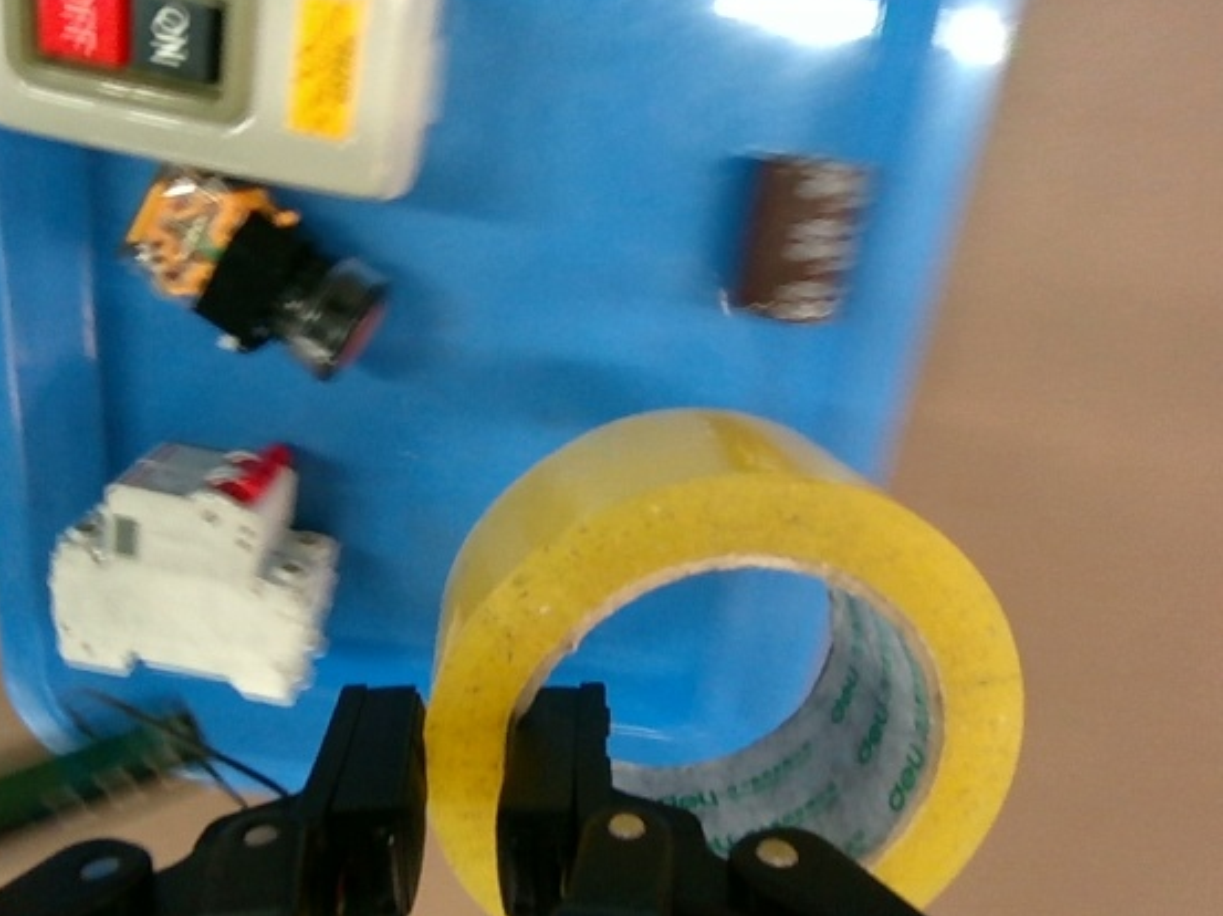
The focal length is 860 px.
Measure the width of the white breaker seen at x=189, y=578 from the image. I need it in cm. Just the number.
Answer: 8.4
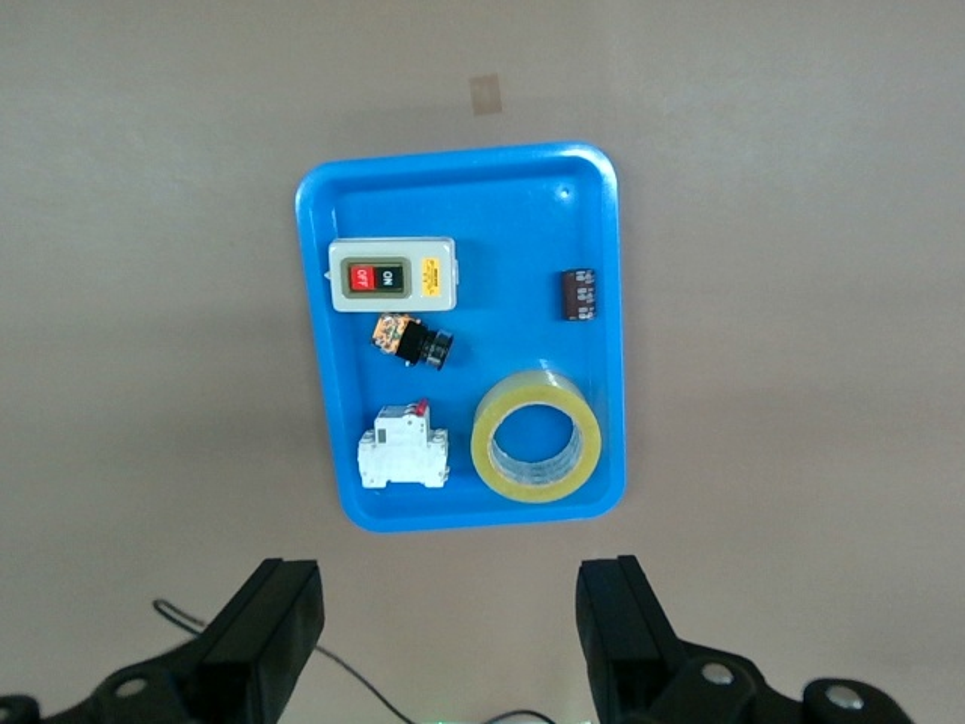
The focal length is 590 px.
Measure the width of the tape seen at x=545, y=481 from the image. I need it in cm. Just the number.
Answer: 10.9
